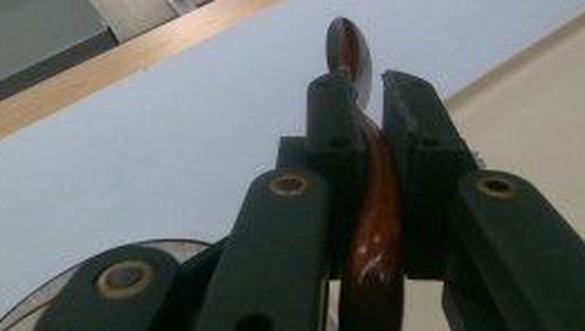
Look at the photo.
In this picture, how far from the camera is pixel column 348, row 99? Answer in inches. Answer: 4.1in
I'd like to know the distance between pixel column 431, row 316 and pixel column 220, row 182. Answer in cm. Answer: 16.1cm
